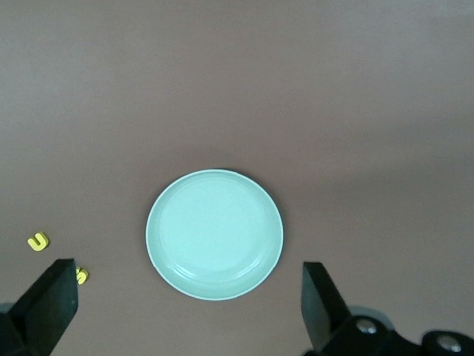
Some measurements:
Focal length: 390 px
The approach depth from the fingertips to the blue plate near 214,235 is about 396 millimeters.
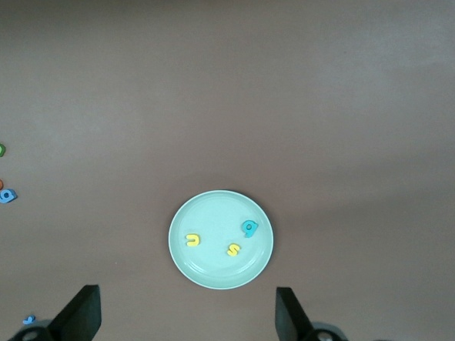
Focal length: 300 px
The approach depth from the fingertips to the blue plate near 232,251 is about 407 millimeters.
